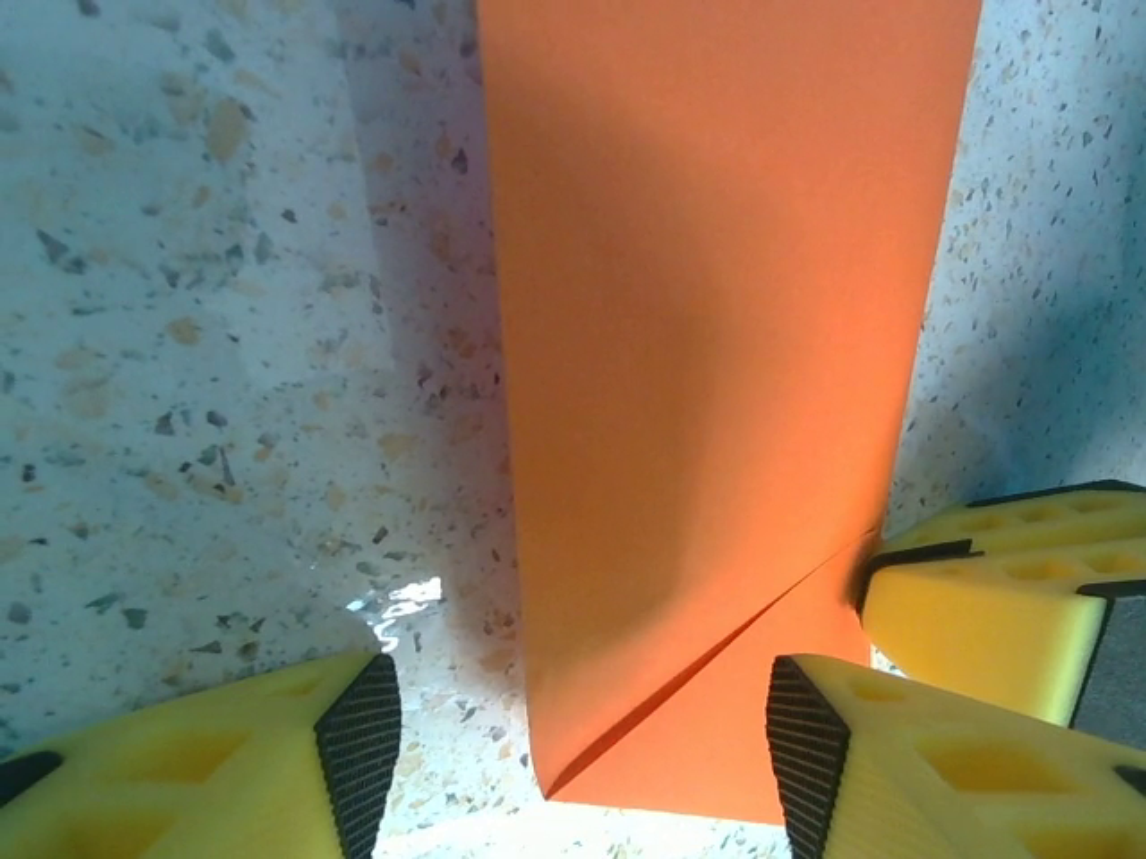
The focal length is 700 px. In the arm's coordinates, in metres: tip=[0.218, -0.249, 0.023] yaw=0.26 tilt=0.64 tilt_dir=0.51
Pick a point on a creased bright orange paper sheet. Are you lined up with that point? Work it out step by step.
Creased bright orange paper sheet: at (722, 170)
Where the gripper would land, going straight down: (530, 635)
Offset right in the picture ~ 0.033 m
Offset up in the picture ~ 0.065 m
Picture right, in the arm's axes = (cos(yaw), sin(yaw)) = (cos(0.26), sin(0.26)) = (0.966, 0.257)
Picture up, in the arm's axes = (-sin(yaw), cos(yaw)) = (-0.257, 0.966)
Move = offset right * picture right + offset up * picture up = 0.033 * (0.966, 0.257) + 0.065 * (-0.257, 0.966) = (0.015, 0.071) m
Target = tip + move = (0.218, -0.249) + (0.015, 0.071) = (0.233, -0.178) m
Distance to move = sqrt(0.015**2 + 0.071**2) = 0.073 m
Lined up (within 0.02 m)? 0.073 >= 0.02, so no
